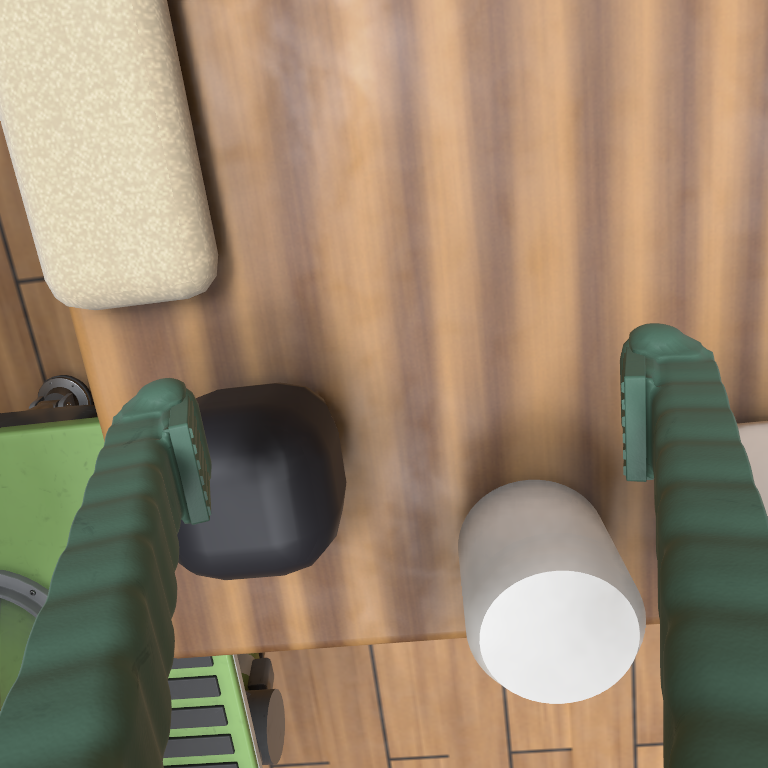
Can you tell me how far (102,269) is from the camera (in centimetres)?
32.7

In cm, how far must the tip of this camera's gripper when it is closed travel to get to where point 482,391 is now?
15.1

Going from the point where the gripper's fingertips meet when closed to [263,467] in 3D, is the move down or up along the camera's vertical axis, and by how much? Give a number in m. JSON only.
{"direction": "down", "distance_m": 0.030}

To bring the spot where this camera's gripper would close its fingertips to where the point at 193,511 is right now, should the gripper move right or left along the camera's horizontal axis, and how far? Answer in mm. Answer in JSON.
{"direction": "left", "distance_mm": 66}

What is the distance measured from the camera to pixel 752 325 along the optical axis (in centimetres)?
35.8

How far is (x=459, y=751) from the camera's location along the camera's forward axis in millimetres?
1432

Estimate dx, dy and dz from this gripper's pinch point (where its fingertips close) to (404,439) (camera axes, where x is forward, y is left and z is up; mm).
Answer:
(155, -4, -24)

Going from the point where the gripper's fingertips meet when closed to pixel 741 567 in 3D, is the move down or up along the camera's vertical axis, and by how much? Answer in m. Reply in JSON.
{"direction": "down", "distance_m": 0.020}

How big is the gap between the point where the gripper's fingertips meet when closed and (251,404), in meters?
0.11

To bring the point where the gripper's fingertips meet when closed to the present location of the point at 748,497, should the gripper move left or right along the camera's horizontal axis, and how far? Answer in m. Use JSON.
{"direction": "right", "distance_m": 0.057}

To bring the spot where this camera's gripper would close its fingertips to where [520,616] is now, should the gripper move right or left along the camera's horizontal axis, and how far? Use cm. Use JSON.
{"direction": "right", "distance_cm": 5.7}

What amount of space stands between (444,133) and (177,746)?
775mm

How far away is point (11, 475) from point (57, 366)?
565 millimetres

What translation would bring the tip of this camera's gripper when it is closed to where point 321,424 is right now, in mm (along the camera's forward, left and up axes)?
(96, 39, -12)

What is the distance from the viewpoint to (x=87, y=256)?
0.33 m

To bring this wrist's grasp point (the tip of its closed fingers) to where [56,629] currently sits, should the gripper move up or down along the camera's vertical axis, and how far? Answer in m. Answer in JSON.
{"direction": "down", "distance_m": 0.032}

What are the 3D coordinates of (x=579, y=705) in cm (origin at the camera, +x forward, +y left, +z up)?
(138.0, -40.2, -66.1)

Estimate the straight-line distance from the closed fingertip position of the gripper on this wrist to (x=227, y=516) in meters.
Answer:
0.12

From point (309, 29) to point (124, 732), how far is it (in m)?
0.32

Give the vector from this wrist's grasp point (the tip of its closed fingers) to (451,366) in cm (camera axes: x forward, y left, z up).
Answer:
(14.0, -2.9, 1.8)
